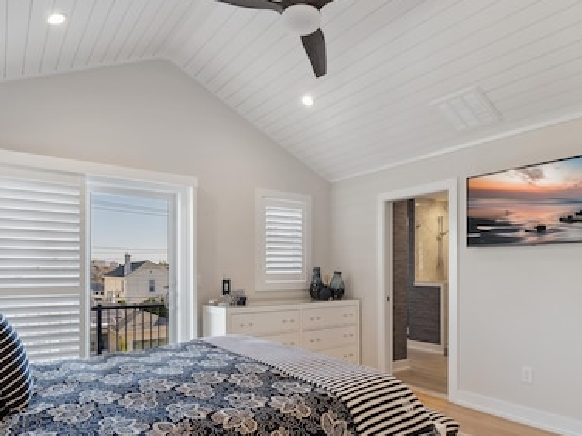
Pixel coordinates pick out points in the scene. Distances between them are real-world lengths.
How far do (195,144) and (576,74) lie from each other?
129 inches

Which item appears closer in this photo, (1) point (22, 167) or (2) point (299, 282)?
(1) point (22, 167)

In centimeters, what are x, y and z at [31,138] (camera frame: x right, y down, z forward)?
(-209, -63, 367)

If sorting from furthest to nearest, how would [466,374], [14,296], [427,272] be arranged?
[427,272] > [466,374] > [14,296]

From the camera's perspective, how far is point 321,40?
2.57m

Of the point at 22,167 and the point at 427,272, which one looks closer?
the point at 22,167

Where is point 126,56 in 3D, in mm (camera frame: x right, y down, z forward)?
(-1455, -1408, 4093)

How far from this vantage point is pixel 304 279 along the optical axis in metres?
5.28

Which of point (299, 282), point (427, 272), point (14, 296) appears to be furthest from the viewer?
point (427, 272)

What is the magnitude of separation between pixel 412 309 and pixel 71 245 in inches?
207

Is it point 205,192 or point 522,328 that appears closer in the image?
point 522,328

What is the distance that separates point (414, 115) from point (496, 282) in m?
1.64

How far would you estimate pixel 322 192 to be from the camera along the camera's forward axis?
559 cm

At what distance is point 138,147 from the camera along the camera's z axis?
13.8 ft

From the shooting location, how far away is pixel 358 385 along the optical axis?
178 cm

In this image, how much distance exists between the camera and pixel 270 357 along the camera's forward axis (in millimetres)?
2189

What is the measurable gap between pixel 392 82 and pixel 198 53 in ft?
5.90

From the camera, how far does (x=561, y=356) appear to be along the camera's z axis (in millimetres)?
3349

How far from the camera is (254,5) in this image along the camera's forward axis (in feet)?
7.65

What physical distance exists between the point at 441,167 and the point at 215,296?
2.59 metres

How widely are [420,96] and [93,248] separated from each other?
3149 mm

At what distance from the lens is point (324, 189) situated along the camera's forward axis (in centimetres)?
561

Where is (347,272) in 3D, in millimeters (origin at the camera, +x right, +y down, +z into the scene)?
(683, 678, 5319)
